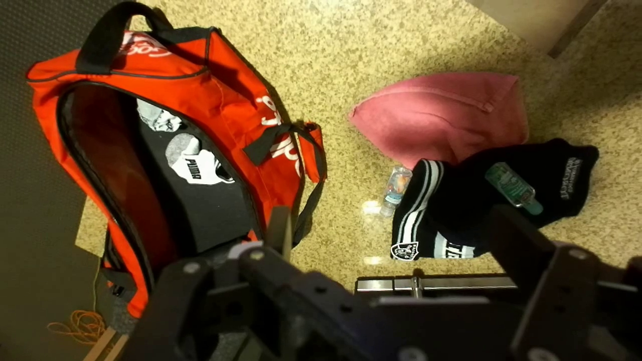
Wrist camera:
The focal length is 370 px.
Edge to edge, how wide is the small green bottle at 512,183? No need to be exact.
roughly 4 centimetres

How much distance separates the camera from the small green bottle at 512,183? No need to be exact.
roughly 59 centimetres

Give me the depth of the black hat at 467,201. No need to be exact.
roughly 62 centimetres

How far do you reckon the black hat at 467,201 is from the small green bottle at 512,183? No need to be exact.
roughly 7 centimetres

